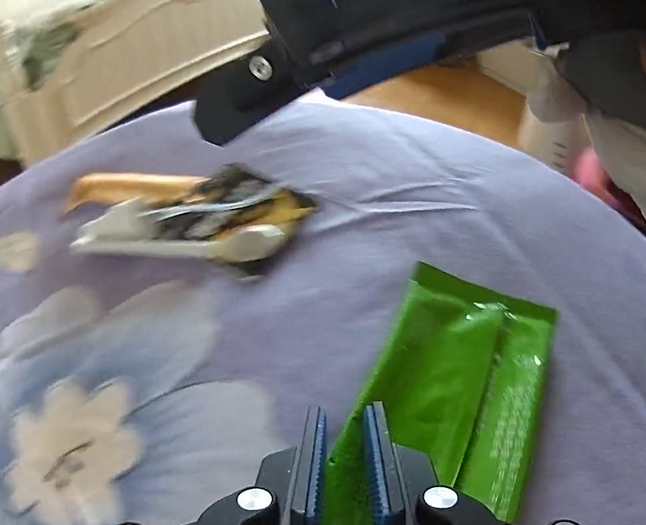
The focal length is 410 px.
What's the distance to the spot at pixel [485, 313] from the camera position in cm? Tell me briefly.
That's 14.6 cm.
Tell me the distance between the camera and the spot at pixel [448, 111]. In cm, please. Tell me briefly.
That's 176.0 cm.
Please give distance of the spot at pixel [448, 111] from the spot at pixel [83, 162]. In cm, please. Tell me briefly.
About 180.6 cm.
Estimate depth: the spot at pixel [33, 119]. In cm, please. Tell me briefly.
Maybe 101.1 cm.
